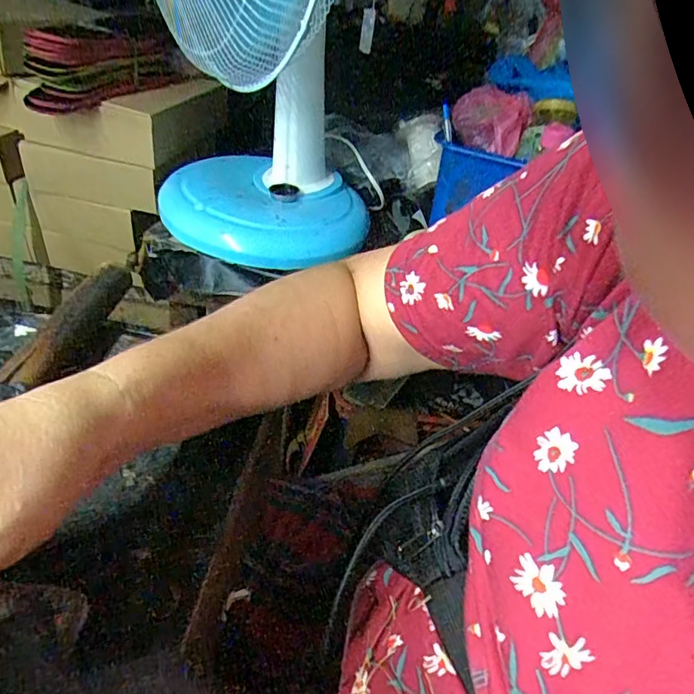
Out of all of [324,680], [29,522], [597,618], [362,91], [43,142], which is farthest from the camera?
[362,91]

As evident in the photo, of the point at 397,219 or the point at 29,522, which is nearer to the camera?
the point at 29,522

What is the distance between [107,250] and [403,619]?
0.796 metres

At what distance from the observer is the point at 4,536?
0.529 feet

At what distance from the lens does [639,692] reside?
171 millimetres

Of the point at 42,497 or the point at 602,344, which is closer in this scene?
the point at 42,497

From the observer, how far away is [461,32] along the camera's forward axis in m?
1.552

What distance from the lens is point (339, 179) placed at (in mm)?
776

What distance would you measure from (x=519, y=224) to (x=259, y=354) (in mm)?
148

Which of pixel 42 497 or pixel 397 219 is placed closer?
pixel 42 497

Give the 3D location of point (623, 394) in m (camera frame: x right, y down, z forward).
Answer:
(0.107, 0.019, 0.201)

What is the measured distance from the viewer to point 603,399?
20.7cm

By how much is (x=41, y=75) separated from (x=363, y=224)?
47.0cm

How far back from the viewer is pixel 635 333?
19.9 centimetres

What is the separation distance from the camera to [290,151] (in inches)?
28.36

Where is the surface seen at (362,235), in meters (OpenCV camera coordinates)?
(0.022, -0.155, 0.722)

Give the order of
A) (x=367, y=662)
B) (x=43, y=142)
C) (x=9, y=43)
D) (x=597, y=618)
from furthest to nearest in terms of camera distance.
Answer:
(x=43, y=142), (x=9, y=43), (x=367, y=662), (x=597, y=618)

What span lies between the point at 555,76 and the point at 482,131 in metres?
0.218

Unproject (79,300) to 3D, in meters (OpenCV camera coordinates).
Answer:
(-0.181, -0.031, 0.350)

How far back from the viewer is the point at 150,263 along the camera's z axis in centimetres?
69.0

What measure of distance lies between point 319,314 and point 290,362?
0.125 ft

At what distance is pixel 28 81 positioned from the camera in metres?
0.712

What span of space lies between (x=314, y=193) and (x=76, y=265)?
479 mm
